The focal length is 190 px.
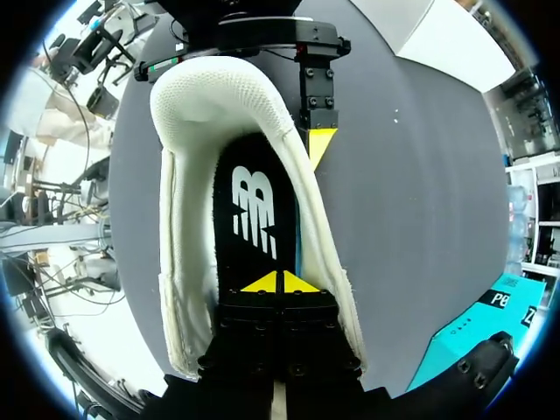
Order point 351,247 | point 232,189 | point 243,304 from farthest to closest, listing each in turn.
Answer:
1. point 351,247
2. point 232,189
3. point 243,304

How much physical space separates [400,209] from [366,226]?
4.2 cm

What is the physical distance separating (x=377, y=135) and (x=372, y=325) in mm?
200

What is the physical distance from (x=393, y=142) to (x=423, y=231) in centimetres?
10.0

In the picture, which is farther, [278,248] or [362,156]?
[362,156]

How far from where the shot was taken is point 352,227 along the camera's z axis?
0.505ft

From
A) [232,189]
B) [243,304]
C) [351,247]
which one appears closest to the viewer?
[243,304]

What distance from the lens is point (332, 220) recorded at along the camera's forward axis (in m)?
0.155

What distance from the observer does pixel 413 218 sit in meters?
0.153

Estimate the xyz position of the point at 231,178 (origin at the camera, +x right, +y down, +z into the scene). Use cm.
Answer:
(-3.1, -1.7, 11.3)

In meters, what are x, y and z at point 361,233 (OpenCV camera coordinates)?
(0.073, 0.025, 0.154)

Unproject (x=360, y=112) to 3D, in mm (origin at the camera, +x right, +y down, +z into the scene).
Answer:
(80, -93, 157)

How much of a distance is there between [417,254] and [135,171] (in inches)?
12.70

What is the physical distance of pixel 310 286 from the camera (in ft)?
0.302

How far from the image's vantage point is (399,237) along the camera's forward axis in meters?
0.153

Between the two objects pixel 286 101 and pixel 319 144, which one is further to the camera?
pixel 286 101

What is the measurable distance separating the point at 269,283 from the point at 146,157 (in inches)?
7.13

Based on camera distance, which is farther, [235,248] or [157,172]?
[157,172]

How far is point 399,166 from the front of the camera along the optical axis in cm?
15.5

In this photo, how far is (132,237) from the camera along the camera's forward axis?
0.517ft

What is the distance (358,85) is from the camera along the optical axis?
15.8 centimetres

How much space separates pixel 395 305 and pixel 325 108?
0.203m

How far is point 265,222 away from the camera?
0.380ft
